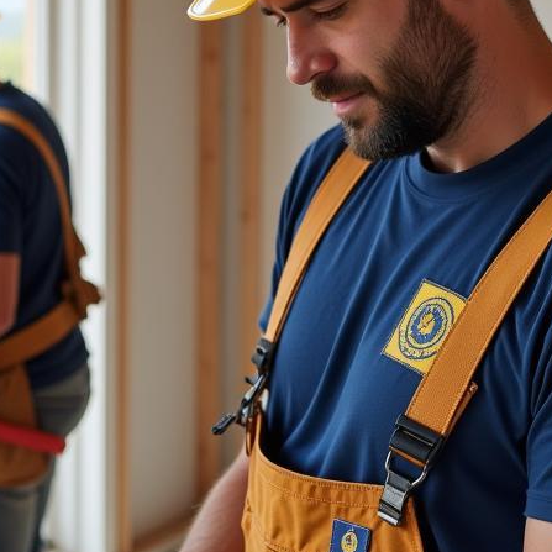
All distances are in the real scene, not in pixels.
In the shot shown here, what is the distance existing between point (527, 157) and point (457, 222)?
9 cm

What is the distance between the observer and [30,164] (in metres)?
3.11

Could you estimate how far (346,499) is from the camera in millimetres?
1300

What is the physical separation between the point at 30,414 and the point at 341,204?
1833mm

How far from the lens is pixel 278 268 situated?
1679mm

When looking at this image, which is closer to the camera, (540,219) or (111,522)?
(540,219)

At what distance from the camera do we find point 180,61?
5078 millimetres

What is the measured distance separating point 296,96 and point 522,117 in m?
3.78

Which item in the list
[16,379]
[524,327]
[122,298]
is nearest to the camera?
[524,327]

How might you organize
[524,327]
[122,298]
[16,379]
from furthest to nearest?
[122,298], [16,379], [524,327]

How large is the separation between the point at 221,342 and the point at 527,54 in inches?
158

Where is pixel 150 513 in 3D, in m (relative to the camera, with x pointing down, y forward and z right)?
(0.83, 5.06, -0.44)

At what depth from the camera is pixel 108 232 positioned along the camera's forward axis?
4.60 m

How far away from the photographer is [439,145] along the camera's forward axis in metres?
1.38

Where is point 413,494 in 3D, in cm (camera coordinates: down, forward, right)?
(19, 125, 12)

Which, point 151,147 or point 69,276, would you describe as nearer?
point 69,276

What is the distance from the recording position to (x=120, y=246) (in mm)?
4640

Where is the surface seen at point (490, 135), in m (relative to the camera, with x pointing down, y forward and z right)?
(-0.13, 1.35, 0.20)

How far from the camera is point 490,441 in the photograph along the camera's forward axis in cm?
123

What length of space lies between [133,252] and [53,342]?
5.35 feet

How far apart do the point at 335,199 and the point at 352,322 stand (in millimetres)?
170

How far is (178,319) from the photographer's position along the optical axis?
516cm

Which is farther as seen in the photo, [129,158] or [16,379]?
[129,158]
